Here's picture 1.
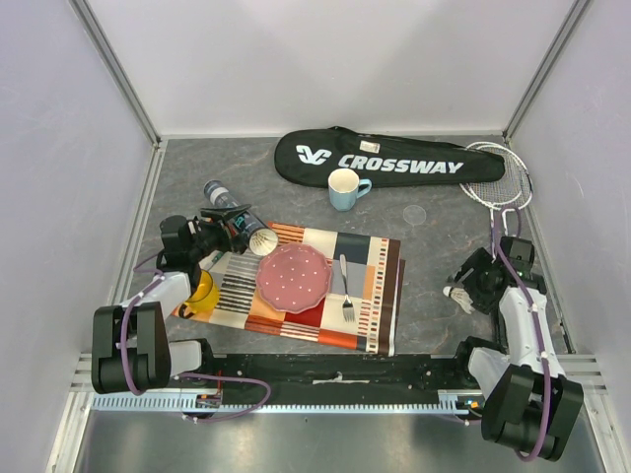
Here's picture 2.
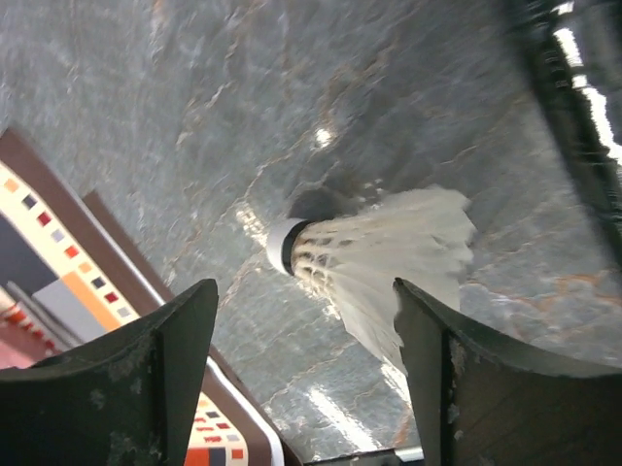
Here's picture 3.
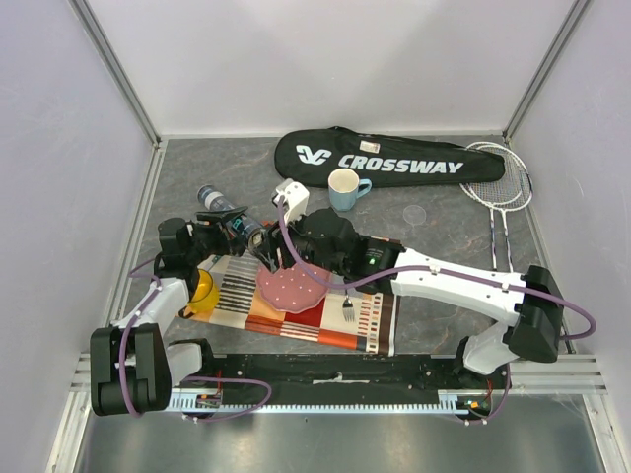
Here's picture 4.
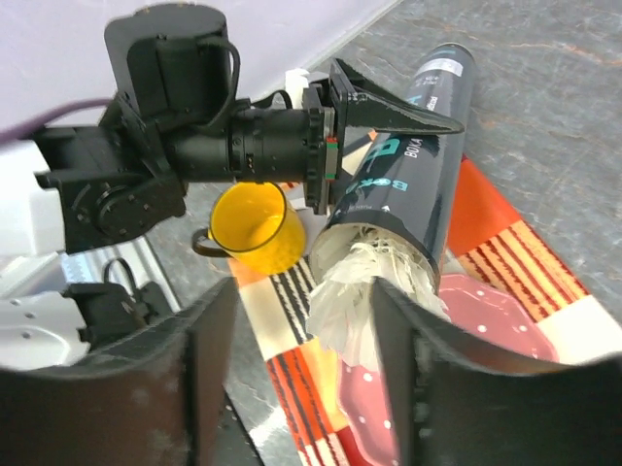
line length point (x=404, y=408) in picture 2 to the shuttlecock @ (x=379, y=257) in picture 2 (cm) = 12.9
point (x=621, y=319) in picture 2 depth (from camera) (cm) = 15.2
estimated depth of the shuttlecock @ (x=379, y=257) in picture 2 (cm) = 14.3
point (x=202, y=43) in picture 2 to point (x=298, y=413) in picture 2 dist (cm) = 23.6
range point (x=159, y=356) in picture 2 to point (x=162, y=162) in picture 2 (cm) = 13.2
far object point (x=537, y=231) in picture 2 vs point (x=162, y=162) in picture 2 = point (x=162, y=162) in picture 2
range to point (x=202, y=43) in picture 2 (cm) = 15.6
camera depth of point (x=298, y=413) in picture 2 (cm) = 26.7
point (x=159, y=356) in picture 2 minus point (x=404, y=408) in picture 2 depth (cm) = -13.6
